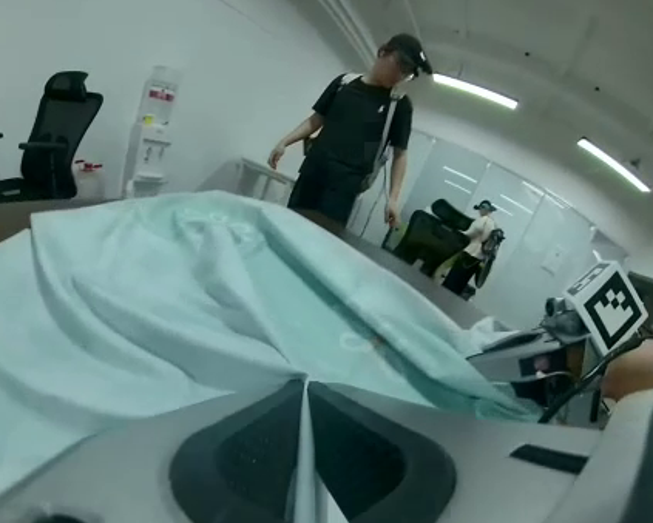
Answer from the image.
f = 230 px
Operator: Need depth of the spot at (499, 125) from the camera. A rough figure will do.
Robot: 333 cm
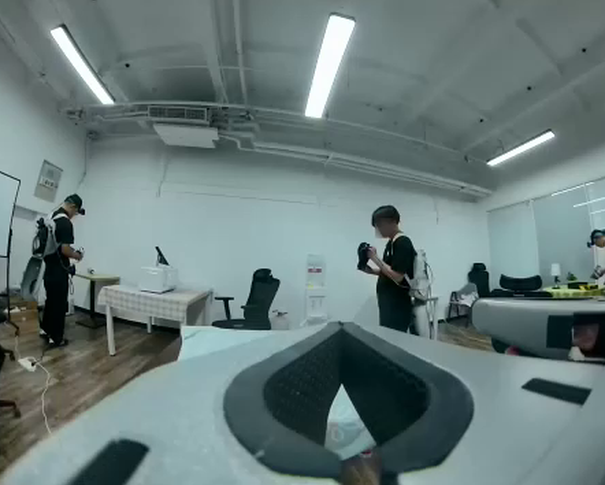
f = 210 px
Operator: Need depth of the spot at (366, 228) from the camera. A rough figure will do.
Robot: 332 cm
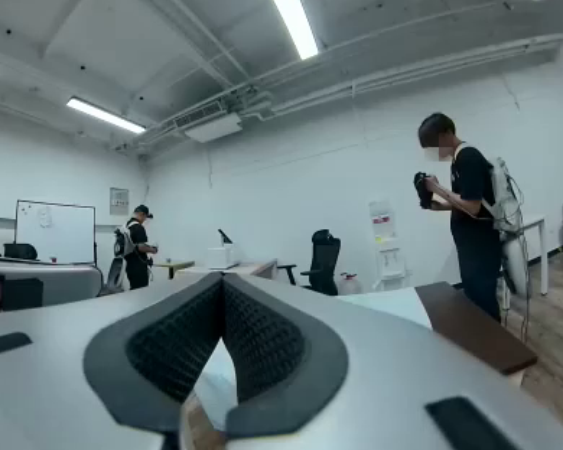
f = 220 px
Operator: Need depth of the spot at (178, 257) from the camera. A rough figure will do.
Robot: 379 cm
